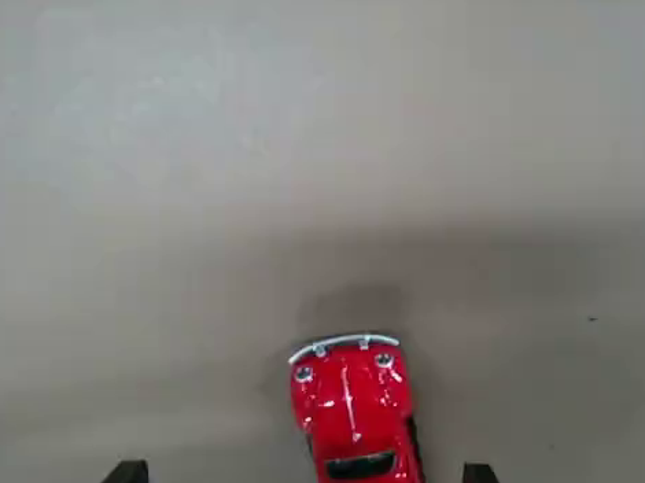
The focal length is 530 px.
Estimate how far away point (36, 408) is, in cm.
23.0
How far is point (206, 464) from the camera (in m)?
0.233
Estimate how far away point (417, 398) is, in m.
0.223
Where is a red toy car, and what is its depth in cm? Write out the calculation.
Pixel: (352, 394)
Edge pixels: (318, 475), (419, 456)
Apparent size = √((419 − 318)² + (475 − 456)²) = 103 px
Real size ≈ 4.0 cm
Distance = focal length × real size ÷ apparent size = 530 × 4.0 ÷ 103 = 20.6 cm
